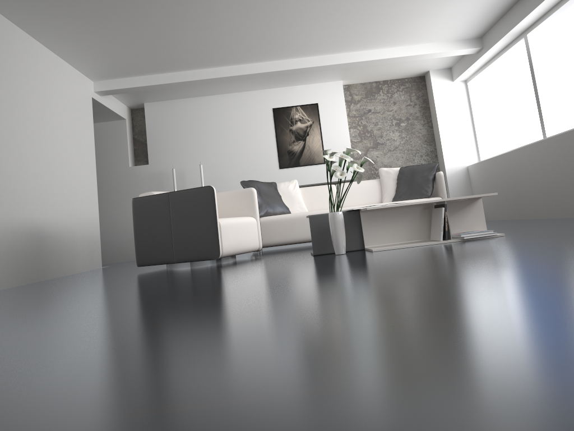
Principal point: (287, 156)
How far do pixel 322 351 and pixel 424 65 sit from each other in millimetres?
7366

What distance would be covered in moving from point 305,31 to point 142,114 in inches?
146

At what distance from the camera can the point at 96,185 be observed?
21.1ft

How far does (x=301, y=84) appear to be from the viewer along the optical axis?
316 inches

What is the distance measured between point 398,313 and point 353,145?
706 centimetres

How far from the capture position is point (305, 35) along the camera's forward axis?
236 inches

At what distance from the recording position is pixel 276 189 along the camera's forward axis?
585 centimetres

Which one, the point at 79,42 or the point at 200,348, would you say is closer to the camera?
the point at 200,348

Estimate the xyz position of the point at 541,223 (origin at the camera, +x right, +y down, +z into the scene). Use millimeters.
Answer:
(2472, 650, 4800)

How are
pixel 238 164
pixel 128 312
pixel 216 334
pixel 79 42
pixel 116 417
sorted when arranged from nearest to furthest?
pixel 116 417 < pixel 216 334 < pixel 128 312 < pixel 79 42 < pixel 238 164

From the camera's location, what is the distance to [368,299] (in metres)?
1.49

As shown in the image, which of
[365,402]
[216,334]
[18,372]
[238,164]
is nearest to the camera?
[365,402]

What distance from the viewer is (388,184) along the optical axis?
5.97m

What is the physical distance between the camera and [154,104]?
8.06m

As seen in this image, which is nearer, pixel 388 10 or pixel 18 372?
pixel 18 372

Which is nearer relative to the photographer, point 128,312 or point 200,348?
point 200,348

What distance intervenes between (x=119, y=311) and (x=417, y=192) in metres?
4.28

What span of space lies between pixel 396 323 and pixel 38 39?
5279 millimetres

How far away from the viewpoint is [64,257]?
5329 millimetres

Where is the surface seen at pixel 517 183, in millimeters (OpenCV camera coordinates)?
(2912, 348, 6231)

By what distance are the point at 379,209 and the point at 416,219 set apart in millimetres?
298

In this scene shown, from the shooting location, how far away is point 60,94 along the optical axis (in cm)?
568

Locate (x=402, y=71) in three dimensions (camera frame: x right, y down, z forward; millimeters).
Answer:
(1862, -1367, 7977)
